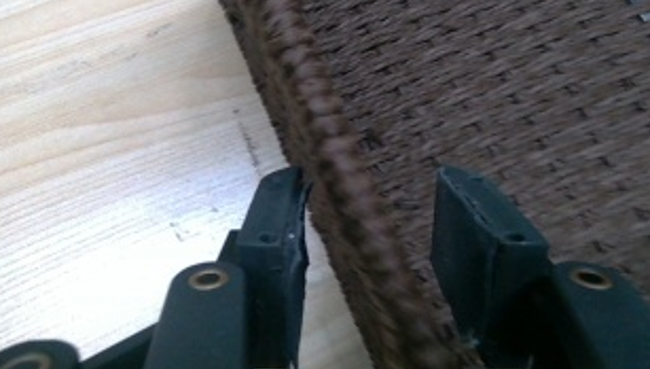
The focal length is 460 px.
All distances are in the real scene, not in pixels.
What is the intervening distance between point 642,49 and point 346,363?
0.195 m

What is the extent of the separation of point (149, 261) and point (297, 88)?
0.411ft

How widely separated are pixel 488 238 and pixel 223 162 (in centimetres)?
15.1

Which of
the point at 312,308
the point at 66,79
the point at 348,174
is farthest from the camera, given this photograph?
the point at 66,79

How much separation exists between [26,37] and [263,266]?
0.215m

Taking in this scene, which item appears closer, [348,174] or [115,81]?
[348,174]

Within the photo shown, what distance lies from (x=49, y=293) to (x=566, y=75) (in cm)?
24.5

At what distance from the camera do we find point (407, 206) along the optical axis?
0.636ft

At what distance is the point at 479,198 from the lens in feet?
0.280

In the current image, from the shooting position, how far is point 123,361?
6.6cm

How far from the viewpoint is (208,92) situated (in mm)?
214

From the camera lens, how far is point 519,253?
0.237ft

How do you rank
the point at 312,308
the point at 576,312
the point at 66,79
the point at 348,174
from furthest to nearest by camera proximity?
the point at 66,79 → the point at 312,308 → the point at 348,174 → the point at 576,312

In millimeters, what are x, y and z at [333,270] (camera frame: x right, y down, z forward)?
(4, 36, 194)

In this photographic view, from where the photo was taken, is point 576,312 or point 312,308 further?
point 312,308

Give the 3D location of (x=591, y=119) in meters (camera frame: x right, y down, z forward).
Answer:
(0.118, -0.029, 0.203)

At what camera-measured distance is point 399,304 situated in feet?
0.310

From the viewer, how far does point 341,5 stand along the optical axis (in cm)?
21.9

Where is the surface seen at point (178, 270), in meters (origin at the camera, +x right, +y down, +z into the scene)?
(-0.062, 0.036, 0.194)

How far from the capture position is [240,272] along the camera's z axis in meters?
0.072

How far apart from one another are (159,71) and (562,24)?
0.628 ft

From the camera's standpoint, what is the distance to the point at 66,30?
22.0cm

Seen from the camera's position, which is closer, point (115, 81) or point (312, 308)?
point (312, 308)
